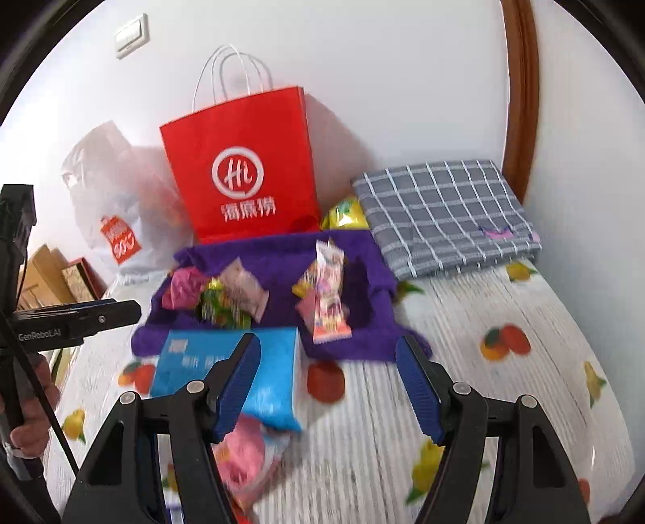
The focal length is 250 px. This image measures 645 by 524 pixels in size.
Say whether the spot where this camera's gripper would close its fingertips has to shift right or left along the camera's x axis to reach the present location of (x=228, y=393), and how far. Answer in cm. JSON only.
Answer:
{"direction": "left", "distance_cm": 3.5}

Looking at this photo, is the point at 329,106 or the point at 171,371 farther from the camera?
the point at 329,106

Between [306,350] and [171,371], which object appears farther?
[306,350]

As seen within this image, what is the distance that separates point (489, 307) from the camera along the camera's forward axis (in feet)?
0.952

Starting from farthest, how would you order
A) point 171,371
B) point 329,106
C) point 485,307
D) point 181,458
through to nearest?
point 329,106 → point 485,307 → point 171,371 → point 181,458

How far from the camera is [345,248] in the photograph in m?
0.397

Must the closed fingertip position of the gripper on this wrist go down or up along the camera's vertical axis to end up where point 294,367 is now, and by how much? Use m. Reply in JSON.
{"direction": "down", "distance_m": 0.045}

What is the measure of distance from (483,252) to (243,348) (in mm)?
370

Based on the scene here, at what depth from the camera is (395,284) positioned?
291mm

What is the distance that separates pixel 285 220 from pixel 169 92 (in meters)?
0.361

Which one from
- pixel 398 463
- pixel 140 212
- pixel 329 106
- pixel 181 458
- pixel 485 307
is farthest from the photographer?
pixel 329 106

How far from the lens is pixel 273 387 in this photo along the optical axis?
18.6cm

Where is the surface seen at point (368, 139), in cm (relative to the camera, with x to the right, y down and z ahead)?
(7.6, -25.9, 42.2)

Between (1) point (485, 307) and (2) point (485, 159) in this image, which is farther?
(2) point (485, 159)

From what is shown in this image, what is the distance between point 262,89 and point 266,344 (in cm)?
41.7

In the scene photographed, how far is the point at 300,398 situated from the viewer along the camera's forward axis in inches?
8.14

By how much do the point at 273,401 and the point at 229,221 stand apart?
1.045 feet

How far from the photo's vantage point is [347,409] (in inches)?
8.67

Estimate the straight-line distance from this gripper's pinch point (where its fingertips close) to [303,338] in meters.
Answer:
0.130

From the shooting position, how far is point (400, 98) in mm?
368

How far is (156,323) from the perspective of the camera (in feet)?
0.945

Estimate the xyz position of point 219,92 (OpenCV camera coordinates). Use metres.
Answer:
(-0.198, -0.331, 0.328)

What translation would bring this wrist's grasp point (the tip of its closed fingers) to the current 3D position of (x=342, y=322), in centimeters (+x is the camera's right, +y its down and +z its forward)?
(1.4, 1.3, 12.1)

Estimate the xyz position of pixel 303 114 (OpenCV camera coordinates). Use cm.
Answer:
(-3.6, -23.0, 30.3)

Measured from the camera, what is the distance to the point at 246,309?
308 millimetres

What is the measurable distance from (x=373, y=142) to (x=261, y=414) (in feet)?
1.541

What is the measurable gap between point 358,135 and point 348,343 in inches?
14.88
